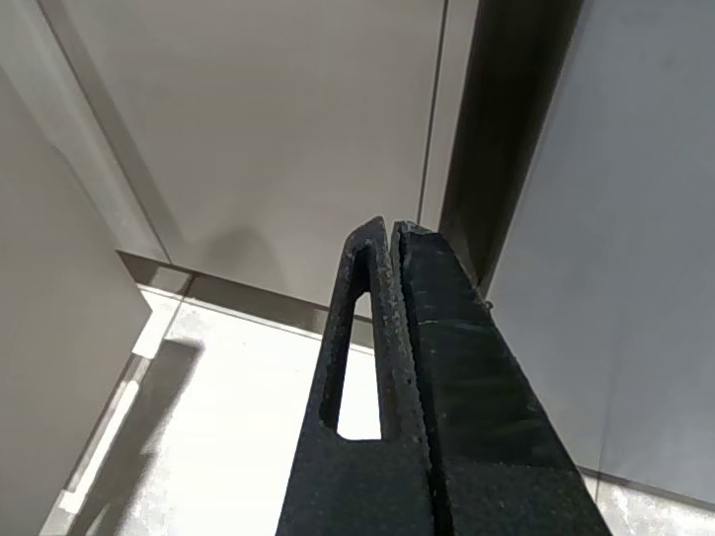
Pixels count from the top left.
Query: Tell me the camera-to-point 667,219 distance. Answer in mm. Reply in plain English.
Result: I'd say 355 millimeters.
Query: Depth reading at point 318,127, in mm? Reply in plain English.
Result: Roughly 508 millimeters.
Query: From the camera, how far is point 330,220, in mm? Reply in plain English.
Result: 617 millimeters from the camera.
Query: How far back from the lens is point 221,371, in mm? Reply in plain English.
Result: Depth: 873 millimeters.
